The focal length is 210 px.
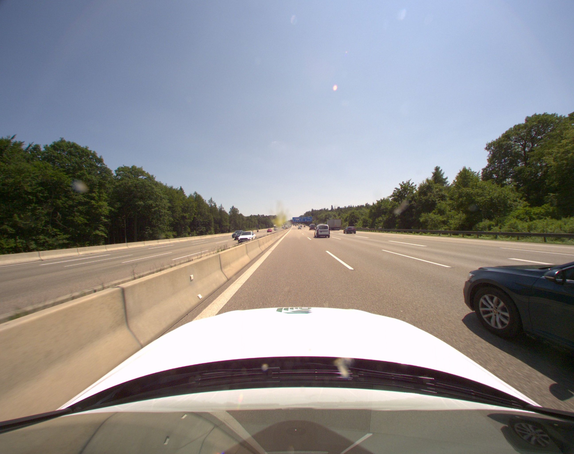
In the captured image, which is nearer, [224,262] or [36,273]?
[224,262]

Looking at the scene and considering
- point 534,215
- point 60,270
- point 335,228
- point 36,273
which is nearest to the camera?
point 36,273

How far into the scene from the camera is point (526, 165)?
121ft

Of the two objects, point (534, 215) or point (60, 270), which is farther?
point (534, 215)

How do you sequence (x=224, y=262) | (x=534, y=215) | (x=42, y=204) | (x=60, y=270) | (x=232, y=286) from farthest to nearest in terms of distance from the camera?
(x=42, y=204) > (x=534, y=215) > (x=60, y=270) > (x=224, y=262) > (x=232, y=286)

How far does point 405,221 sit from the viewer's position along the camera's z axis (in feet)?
156

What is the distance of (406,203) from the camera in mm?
45885

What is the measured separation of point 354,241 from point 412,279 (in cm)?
1569

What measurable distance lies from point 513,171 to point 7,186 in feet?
297

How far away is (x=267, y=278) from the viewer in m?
6.34

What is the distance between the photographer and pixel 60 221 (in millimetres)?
44317

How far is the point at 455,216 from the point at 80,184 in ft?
239

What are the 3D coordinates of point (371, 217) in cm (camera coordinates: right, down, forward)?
(2581, -257, 6925)

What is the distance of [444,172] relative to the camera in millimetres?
53751

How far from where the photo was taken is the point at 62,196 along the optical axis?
4764cm

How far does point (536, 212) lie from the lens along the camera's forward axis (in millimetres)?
26260

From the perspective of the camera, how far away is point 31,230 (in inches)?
1565

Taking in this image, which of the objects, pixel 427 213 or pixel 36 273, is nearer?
pixel 36 273

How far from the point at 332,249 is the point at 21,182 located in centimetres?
5681

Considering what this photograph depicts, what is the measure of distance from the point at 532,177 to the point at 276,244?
46429mm

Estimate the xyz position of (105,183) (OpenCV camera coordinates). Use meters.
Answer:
(-43.94, -9.80, 50.98)

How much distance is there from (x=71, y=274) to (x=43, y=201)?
2122 inches

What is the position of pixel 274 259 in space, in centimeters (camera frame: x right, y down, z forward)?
(-80, 159, 1016)
